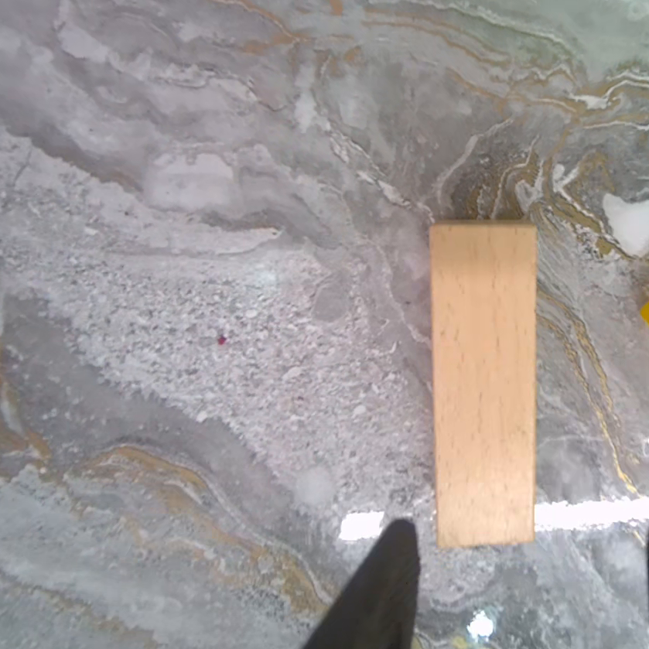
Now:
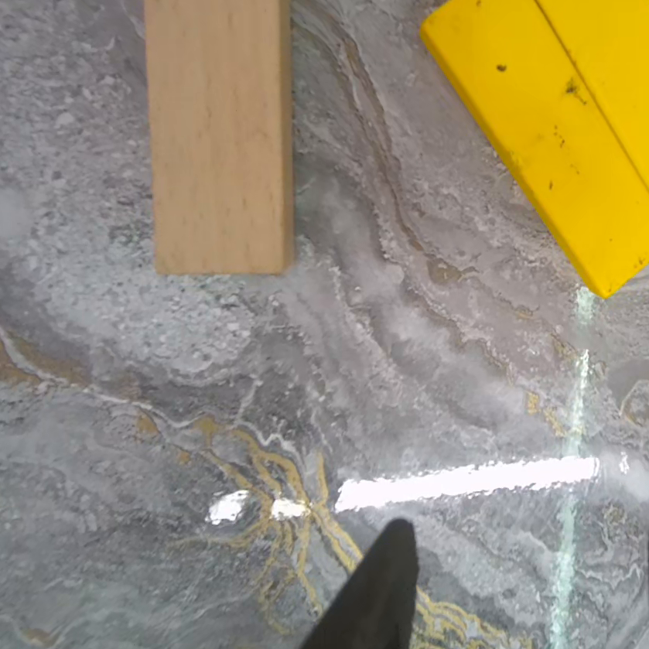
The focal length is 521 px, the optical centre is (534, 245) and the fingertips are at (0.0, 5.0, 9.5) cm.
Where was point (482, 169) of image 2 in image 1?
out of view
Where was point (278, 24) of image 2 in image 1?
[534, 340]
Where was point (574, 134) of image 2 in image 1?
out of view
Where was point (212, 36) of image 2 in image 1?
[484, 359]
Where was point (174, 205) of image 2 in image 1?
[451, 493]
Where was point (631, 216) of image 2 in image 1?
out of view
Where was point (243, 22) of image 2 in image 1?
[508, 344]
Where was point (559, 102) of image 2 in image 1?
out of view
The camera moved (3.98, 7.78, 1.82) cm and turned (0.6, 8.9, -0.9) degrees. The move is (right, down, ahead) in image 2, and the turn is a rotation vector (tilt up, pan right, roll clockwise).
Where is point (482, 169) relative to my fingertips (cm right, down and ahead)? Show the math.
In image 1: out of view, so can't triangulate
Depth by eye ≈ 16.0 cm
Right of the camera = (x - centre x) × depth / focal length = (482 - 534) × 16.0 / 521 = -1.6 cm
Down from the camera = (y - centre y) × depth / focal length = (169 - 245) × 16.0 / 521 = -2.3 cm
Offset = (right, down, depth) - fingertips = (-1.6, -2.3, 16.0) - (0.0, 5.0, 9.5) = (-1.6, -7.3, 6.5) cm
Between the fingers? no
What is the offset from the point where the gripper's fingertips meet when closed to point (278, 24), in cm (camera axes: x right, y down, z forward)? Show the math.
In image 1: (534, 340)
Lens distortion: small
Corrected for the turn = (534, 340) rotated by (-0.6, -8.9, 0.9) degrees = (451, 346)
Disparity in y = 346 - 24 = 322 px
Pixels from centre = 346 - 245 = 101 px
Depth = (focal length × move down - pixels from centre × move ahead) / disparity = (521 × 7.78 - 101 × 1.82) / 322 = (4053.38 - 183.82) / 322 = 3869.56 / 322 = 12.0 cm
Right of the camera ≈ -5.9 cm
Down from the camera ≈ -4.8 cm
Offset = (right, down, depth) - fingertips = (-5.9, -4.8, 12.0) - (0.0, 5.0, 9.5) = (-5.9, -9.8, 2.5) cm
Between the fingers? no
